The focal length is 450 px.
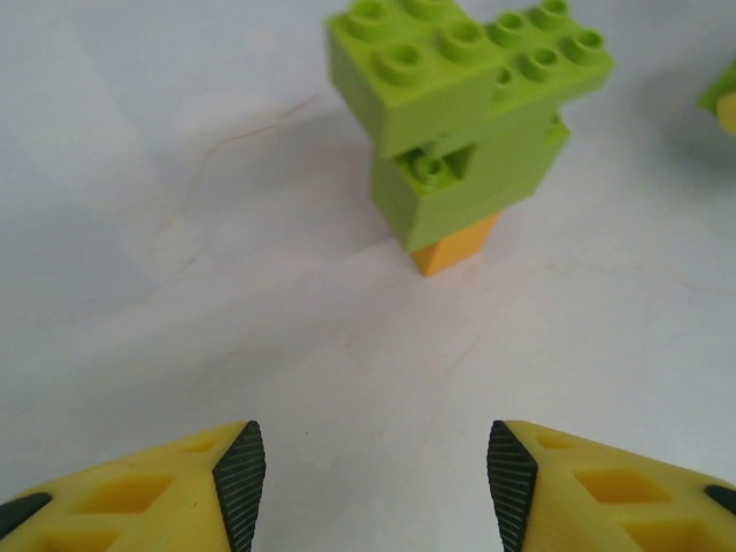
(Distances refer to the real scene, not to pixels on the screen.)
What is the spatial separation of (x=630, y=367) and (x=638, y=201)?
9.3cm

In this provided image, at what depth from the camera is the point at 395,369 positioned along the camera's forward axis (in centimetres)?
19.7

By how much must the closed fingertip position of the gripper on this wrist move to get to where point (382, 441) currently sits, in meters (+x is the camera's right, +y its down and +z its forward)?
(0.004, 0.033, 0.091)

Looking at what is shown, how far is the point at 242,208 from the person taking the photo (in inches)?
8.87

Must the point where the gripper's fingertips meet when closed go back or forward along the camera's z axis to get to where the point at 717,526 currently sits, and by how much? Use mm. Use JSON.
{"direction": "back", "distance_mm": 40}

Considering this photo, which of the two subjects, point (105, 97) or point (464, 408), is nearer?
point (464, 408)

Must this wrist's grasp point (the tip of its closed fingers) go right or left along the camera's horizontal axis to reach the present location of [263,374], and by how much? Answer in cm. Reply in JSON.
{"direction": "left", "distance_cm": 4.6}

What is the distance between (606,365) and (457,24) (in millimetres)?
165

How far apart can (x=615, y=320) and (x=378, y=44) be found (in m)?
0.17

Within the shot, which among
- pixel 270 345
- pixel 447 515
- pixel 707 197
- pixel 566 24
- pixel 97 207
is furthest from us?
pixel 707 197

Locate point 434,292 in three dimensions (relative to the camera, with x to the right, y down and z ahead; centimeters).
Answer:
(3.1, 0.8, 21.2)

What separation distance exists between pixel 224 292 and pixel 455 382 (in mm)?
111

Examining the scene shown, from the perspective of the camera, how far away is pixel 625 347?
0.21 meters

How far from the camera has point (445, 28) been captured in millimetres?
101

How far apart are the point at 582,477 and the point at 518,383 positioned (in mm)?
133

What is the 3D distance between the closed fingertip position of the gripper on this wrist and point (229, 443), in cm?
3.0

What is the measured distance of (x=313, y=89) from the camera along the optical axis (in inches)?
10.28

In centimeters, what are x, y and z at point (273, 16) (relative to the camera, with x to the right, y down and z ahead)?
(-6.1, -16.5, 28.5)

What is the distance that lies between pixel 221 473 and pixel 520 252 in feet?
0.61

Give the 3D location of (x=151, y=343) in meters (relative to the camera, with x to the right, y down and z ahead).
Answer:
(-0.094, 0.029, 0.195)

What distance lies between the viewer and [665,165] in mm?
252

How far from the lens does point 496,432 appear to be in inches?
3.47

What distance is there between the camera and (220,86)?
25.8 cm

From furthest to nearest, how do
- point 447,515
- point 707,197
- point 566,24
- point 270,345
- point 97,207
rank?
point 707,197, point 97,207, point 270,345, point 447,515, point 566,24

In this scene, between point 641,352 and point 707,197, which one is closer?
point 641,352

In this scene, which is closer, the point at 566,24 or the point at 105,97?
the point at 566,24

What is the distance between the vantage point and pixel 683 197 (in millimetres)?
243
